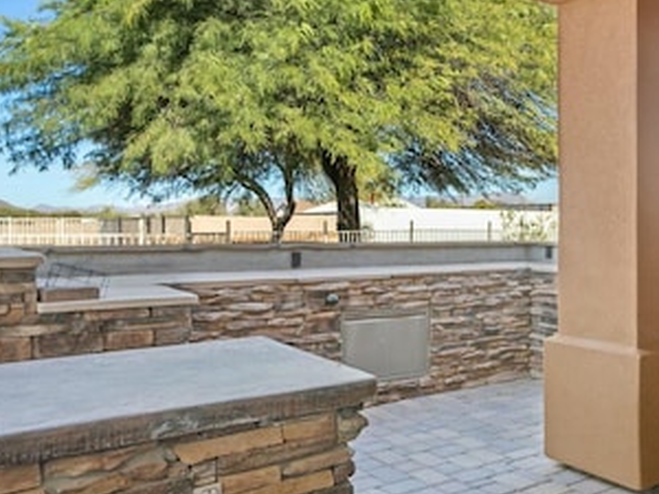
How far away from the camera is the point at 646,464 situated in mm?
3453

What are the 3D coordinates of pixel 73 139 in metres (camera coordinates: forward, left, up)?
(9.90, 3.47, 1.50)

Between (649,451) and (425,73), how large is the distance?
6995mm

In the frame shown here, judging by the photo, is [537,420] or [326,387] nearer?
[326,387]

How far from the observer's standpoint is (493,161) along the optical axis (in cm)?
1117

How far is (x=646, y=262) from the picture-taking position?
3.47 meters

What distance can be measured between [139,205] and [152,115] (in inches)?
75.9

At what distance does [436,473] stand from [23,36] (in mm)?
8523

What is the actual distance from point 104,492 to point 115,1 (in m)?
8.27

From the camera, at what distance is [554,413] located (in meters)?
3.92

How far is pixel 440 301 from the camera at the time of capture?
5.84 m

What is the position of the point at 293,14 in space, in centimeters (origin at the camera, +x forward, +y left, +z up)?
(900, 43, 305)

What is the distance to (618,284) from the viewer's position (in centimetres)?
354

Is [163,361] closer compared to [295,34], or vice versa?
[163,361]

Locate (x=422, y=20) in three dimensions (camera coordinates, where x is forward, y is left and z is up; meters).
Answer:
(9.57, -1.36, 3.22)

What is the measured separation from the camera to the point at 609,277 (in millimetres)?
3585

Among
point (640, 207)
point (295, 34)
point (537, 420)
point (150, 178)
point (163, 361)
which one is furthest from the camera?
point (150, 178)

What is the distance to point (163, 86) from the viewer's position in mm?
8946

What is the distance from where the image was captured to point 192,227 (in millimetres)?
11149

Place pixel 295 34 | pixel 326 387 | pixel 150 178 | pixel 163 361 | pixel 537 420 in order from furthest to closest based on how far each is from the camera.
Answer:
1. pixel 150 178
2. pixel 295 34
3. pixel 537 420
4. pixel 163 361
5. pixel 326 387

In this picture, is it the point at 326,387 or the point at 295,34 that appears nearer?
the point at 326,387

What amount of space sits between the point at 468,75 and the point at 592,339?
6917 mm

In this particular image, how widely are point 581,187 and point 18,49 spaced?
27.9 feet
